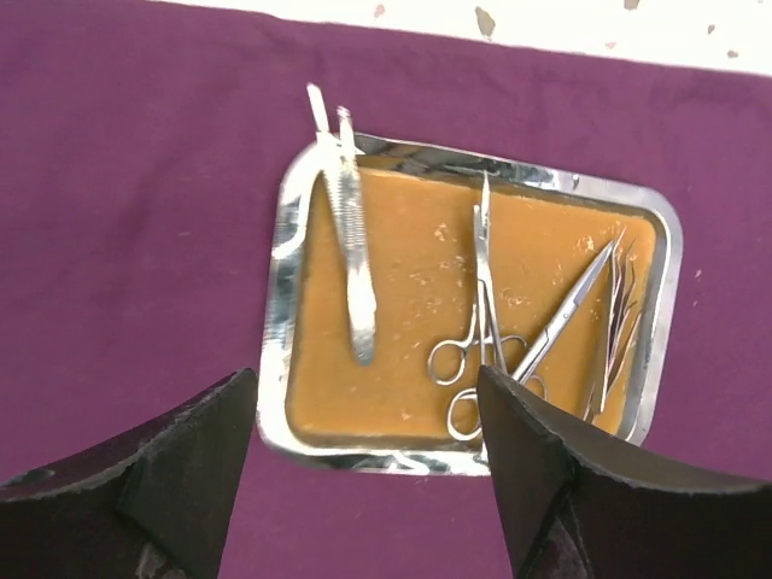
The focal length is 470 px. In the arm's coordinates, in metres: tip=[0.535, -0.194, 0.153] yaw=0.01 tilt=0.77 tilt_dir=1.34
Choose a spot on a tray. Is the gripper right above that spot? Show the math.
Tray: pixel (432, 163)
Spot straight below the gripper: (327, 314)
Offset right in the picture ≈ 0.058 m
Offset up in the picture ≈ 0.085 m
Picture right, in the arm's axes = (cos(yaw), sin(yaw)) = (cos(0.01), sin(0.01)) = (1.000, 0.010)
Picture up, in the arm's axes = (-sin(yaw), cos(yaw)) = (-0.010, 1.000)
Move = offset right × picture right + offset up × picture up = 0.058 × (1.000, 0.010) + 0.085 × (-0.010, 1.000) = (0.057, 0.086) m
New position = tip + move = (0.535, -0.194) + (0.057, 0.086) = (0.592, -0.108) m
Distance to move = √(0.057² + 0.086²) = 0.103 m
Lined up (within 0.02 m)? 0.103 ≥ 0.02, so no
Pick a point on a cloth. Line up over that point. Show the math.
Cloth: pixel (157, 121)
Spot straight below the gripper: (327, 314)
Offset right in the picture ≈ -0.085 m
Offset up in the picture ≈ 0.102 m
Picture right, in the arm's axes = (cos(yaw), sin(yaw)) = (cos(0.01), sin(0.01)) = (1.000, 0.010)
Picture up, in the arm's axes = (-sin(yaw), cos(yaw)) = (-0.010, 1.000)
Move = offset right × picture right + offset up × picture up = -0.085 × (1.000, 0.010) + 0.102 × (-0.010, 1.000) = (-0.086, 0.101) m
New position = tip + move = (0.535, -0.194) + (-0.086, 0.101) = (0.449, -0.093) m
Distance to move = √((-0.086)² + 0.101²) = 0.133 m
Already lined up (within 0.02 m)? 0.133 ≥ 0.02, so no
